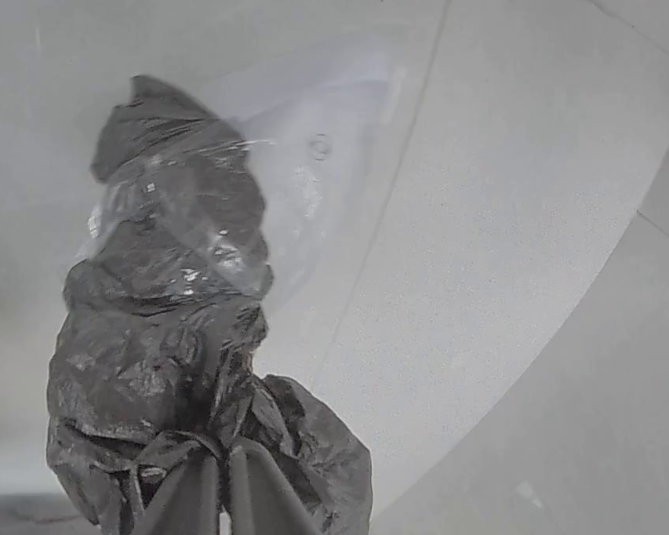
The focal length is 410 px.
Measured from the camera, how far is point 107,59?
13.7cm

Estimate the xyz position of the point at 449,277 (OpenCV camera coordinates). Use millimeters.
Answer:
(103, 9, 374)

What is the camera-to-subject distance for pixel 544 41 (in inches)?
9.96

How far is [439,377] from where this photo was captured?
1.739 ft

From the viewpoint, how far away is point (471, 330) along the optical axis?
478mm

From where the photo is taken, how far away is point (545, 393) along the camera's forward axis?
0.683 meters

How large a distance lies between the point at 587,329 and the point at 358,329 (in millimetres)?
456

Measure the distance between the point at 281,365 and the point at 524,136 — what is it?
26.4cm

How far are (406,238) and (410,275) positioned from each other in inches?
1.79

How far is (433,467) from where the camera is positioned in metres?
0.924

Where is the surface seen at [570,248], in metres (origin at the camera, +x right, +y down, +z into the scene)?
(0.285, -0.019, 0.479)

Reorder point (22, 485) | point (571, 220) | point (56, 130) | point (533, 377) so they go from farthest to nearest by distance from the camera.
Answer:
point (533, 377), point (571, 220), point (22, 485), point (56, 130)

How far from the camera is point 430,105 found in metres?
0.238

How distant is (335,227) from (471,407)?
0.570 meters

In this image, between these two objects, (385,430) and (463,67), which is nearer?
(463,67)

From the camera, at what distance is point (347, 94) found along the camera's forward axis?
20.5cm

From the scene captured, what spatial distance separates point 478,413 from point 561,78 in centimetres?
63.8

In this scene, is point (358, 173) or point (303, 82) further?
point (358, 173)

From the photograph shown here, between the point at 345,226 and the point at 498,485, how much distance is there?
2.494 feet

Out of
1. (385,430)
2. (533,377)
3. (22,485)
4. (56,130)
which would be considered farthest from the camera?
(533,377)

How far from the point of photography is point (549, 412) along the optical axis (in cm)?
68.0

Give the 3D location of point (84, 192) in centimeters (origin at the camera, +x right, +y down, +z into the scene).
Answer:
(-11.7, -3.5, 16.6)

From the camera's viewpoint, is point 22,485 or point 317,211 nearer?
point 317,211
